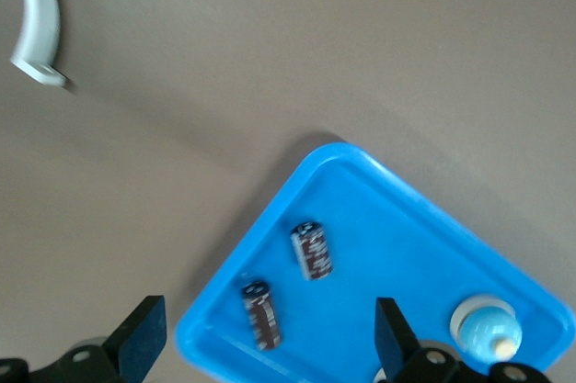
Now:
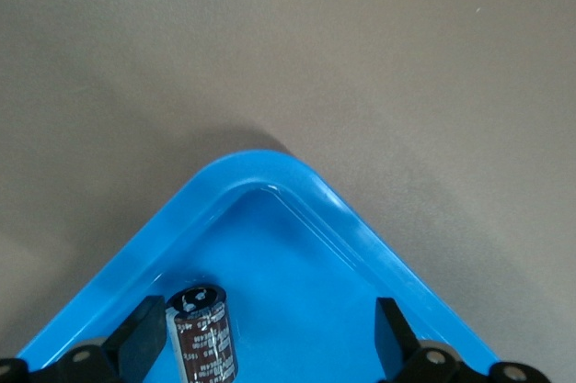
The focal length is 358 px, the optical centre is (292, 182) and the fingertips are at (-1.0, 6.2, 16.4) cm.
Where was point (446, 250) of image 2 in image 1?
[446, 185]
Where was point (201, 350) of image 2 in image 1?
[313, 253]
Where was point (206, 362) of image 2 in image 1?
[316, 259]
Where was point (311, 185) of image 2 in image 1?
[361, 157]
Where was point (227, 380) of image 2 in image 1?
[328, 270]
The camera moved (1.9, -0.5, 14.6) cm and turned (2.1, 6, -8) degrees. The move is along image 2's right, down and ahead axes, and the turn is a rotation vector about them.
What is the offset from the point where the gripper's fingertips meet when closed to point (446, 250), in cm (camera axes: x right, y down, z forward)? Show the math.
Same point in image 1: (446, 185)
Lens distortion: small
Without the rotation = (446, 185) rotated by (-2.1, -6, 8) degrees = (401, 216)
Shift in x = 401 − 446 = -45 px
Pixels from centre = 401 − 292 = 109 px
Depth = (focal length × move right − pixels from centre × move ahead) / shift = (358 × 1.9 − 109 × 14.6) / (-45) = (680.2 − 1591.4) / (-45) = -911.2 / (-45) = 20.2 cm
Right of the camera = (x − centre x) × depth / focal length = (446 − 292) × 20.2 / 358 = 8.7 cm
Down from the camera = (y − centre y) × depth / focal length = (250 − 182) × 20.2 / 358 = 3.8 cm
From the fingertips = (right, down, depth) − fingertips = (8.7, 3.8, 20.2) − (-1.0, 6.2, 16.4) = (9.7, -2.4, 3.8) cm
Would closing now pinch that exact spot? no
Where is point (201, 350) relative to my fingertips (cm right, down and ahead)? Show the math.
Same point in image 1: (313, 253)
Lens distortion: small
Without the rotation = (313, 253) rotated by (-2.1, -6, 8) degrees = (265, 266)
Shift in y = 266 − 350 = -84 px
Pixels from centre = 266 − 182 = 84 px
Depth = (focal length × move down − pixels from centre × move ahead) / shift = (358 × (-0.5) − 84 × 14.6) / (-84) = (-179 − 1226.4) / (-84) = -1405.4 / (-84) = 16.7 cm
Right of the camera = (x − centre x) × depth / focal length = (201 − 292) × 16.7 / 358 = -4.2 cm
Down from the camera = (y − centre y) × depth / focal length = (350 − 182) × 16.7 / 358 = 7.8 cm
From the fingertips = (right, down, depth) − fingertips = (-4.2, 7.8, 16.7) − (-1.0, 6.2, 16.4) = (-3.2, 1.6, 0.3) cm
Would closing now pinch that exact spot? maybe
